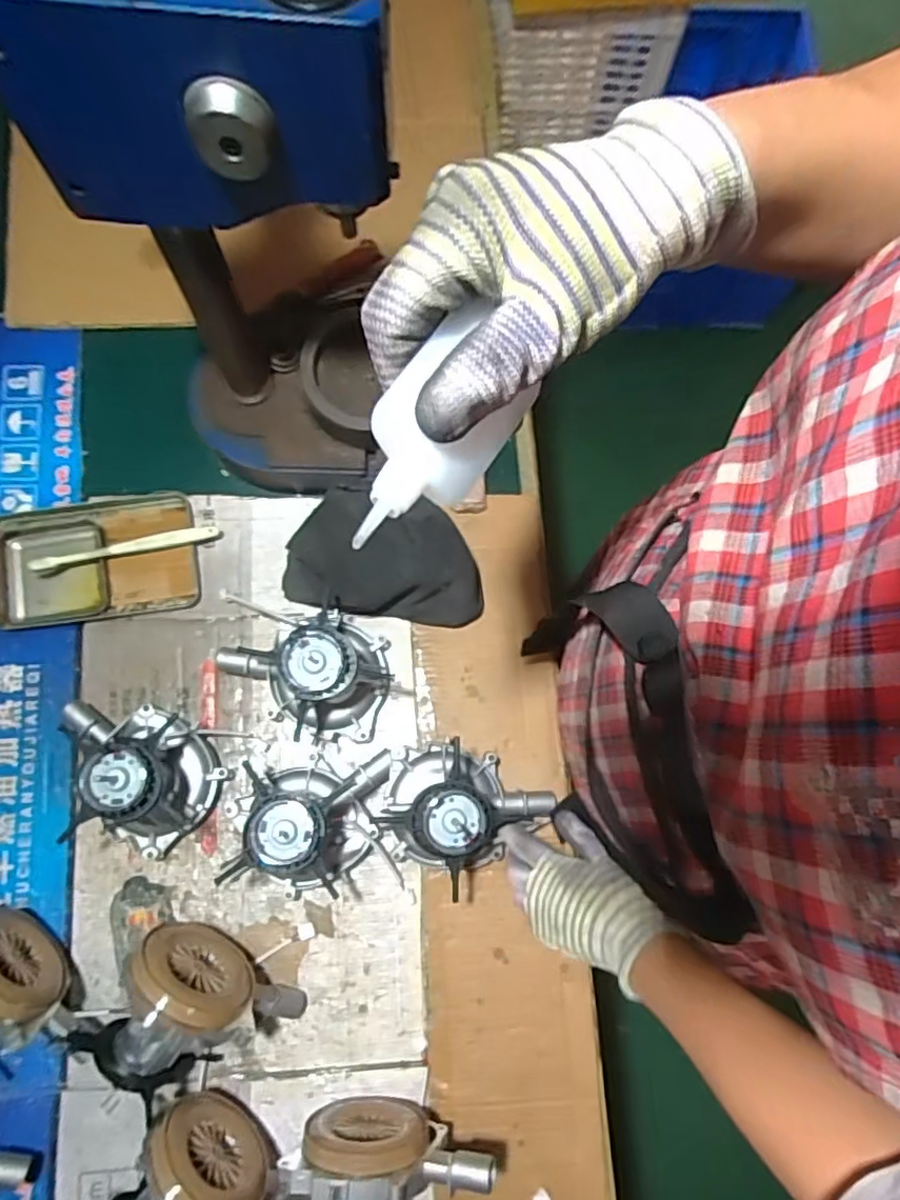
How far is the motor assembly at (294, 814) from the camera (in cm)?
55.6
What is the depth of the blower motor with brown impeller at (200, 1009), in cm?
51.8
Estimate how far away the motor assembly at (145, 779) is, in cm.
55.6
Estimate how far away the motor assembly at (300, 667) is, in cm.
57.8
